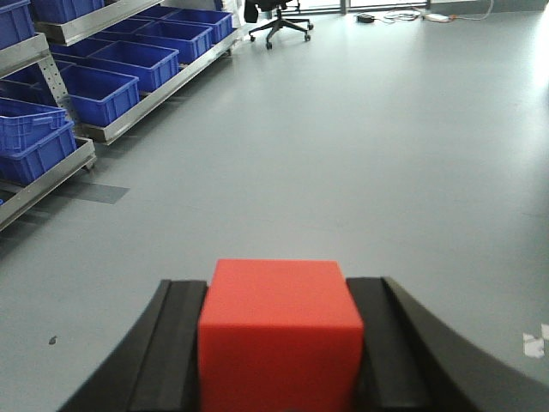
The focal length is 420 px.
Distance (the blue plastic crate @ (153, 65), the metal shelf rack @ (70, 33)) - 61.1 centimetres
